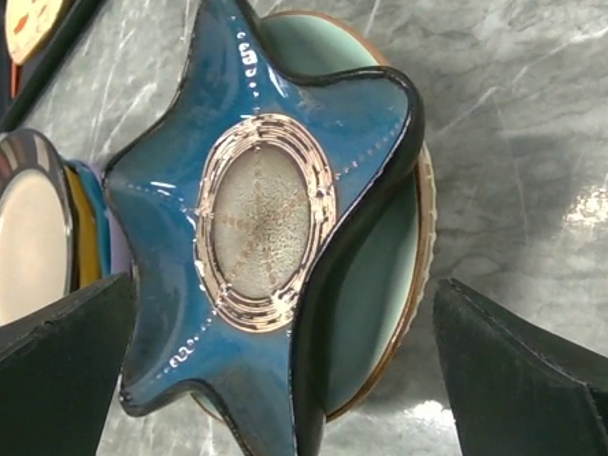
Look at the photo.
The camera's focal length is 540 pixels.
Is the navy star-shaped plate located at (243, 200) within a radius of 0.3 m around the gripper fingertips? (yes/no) Yes.
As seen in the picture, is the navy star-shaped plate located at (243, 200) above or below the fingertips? Above.
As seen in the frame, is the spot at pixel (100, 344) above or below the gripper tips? Below.
